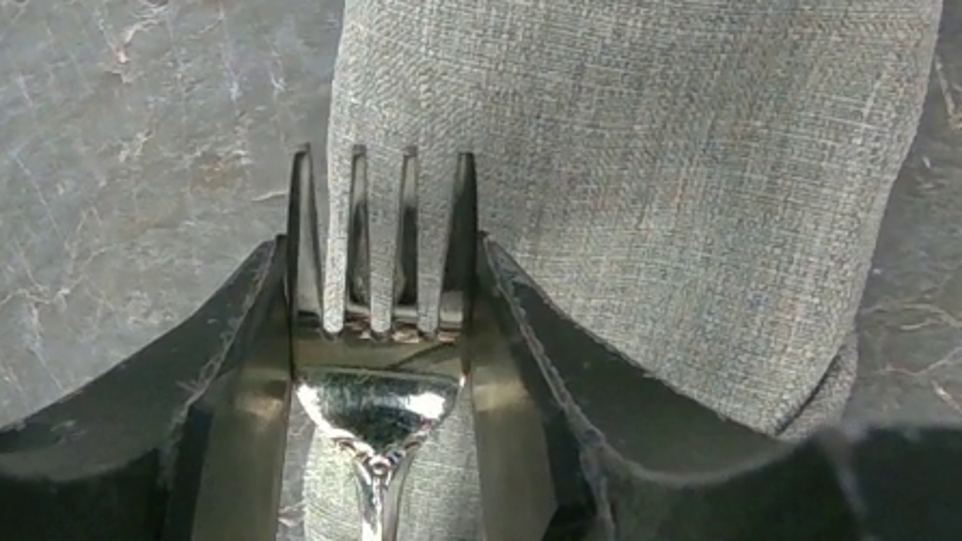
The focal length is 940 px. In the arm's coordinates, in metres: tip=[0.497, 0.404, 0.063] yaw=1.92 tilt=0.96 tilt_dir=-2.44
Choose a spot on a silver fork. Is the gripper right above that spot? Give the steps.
Silver fork: pixel (374, 367)
Where the gripper would land: (409, 254)
Error right in the picture ≈ -0.002 m
Error up in the picture ≈ -0.017 m
Picture right, in the arm's axes = (cos(yaw), sin(yaw)) = (cos(1.92), sin(1.92)) = (-0.342, 0.940)
Picture up, in the arm's axes = (-sin(yaw), cos(yaw)) = (-0.940, -0.342)
Move = error right × picture right + error up × picture up = -0.002 × (-0.342, 0.940) + (-0.017) × (-0.940, -0.342) = (0.017, 0.004) m
New position = tip + move = (0.497, 0.404) + (0.017, 0.004) = (0.514, 0.408) m
Distance to move = √(0.017² + 0.004²) = 0.017 m
Lined up (within 0.02 m)? 0.017 < 0.02, so yes
